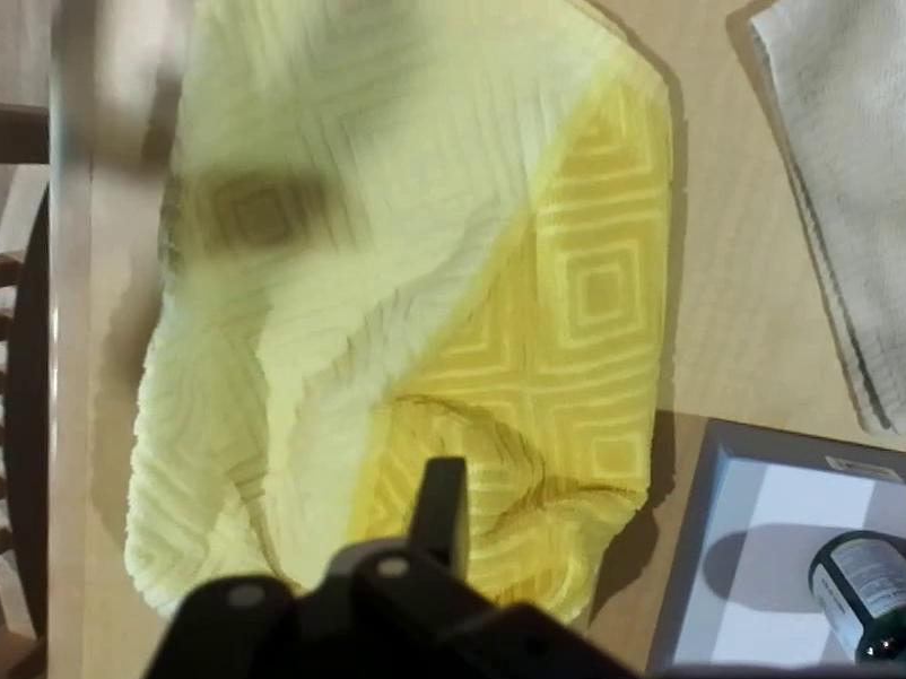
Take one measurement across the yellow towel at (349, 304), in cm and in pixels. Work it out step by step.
True size ≈ 22.3 cm
Edge pixels: (163, 296), (662, 320)
Size in pixels = √((662 - 163)² + (320 - 296)²) = 500 px
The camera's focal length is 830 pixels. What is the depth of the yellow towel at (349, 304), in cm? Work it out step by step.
Depth = focal length · true size / size in pixels = 830 · 22.3 / 500 = 37.0 cm
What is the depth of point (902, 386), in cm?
40.3
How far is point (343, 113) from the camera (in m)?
0.37
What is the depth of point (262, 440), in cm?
41.8
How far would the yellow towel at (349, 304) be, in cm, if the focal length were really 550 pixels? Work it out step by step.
Depth = focal length · true size / size in pixels = 550 · 22.3 / 500 = 24.5 cm
